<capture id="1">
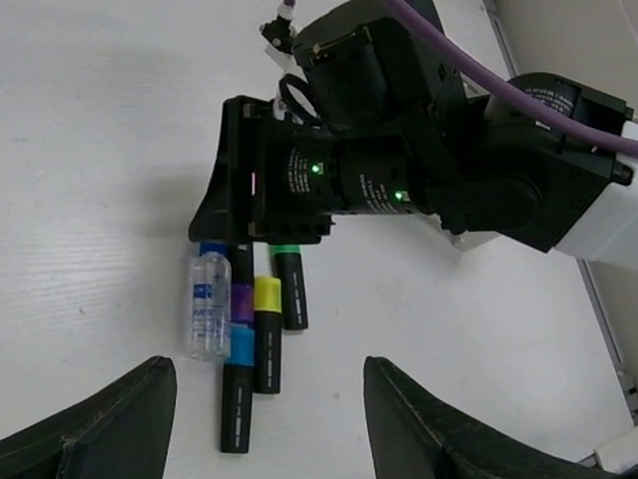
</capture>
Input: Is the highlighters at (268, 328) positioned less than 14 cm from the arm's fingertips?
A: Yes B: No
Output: B: No
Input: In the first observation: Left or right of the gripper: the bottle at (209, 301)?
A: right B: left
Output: B: left
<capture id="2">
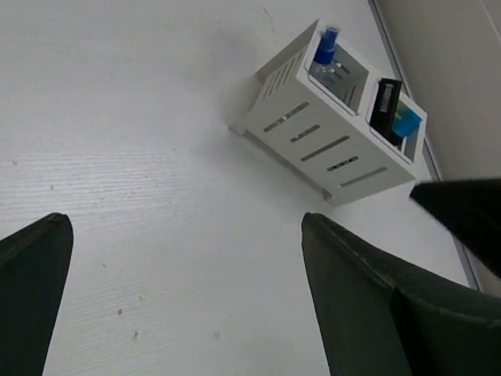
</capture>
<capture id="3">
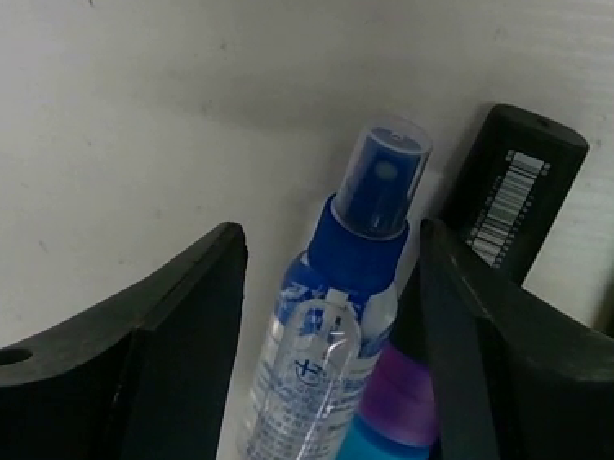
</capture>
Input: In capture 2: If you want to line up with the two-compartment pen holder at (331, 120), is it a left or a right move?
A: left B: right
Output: B: right
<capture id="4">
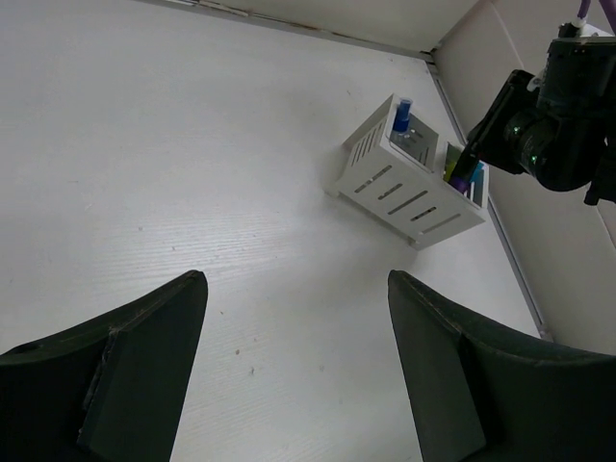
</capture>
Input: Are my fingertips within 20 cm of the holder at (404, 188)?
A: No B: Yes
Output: A: No
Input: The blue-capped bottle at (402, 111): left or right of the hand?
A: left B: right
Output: B: right
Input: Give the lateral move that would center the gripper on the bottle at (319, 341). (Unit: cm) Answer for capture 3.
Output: 0.4 cm to the left.
